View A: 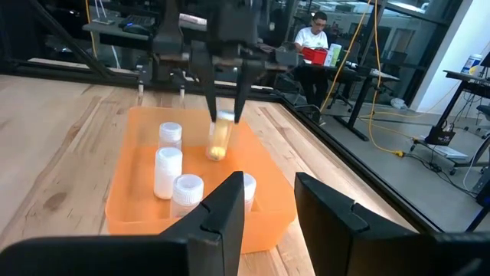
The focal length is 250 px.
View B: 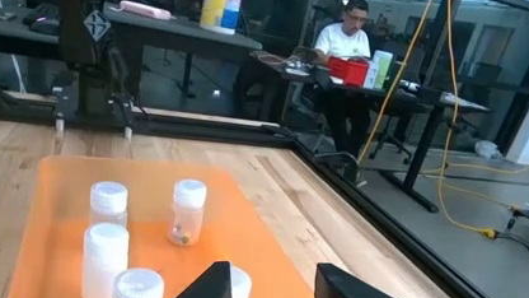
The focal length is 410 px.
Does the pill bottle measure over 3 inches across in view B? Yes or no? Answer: no
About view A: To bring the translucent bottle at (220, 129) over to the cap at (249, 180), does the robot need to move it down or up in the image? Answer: down
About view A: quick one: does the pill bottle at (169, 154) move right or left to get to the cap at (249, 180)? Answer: right
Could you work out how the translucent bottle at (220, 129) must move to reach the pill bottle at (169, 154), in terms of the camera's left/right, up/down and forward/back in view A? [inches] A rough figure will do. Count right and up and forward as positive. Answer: -2, -1, -2
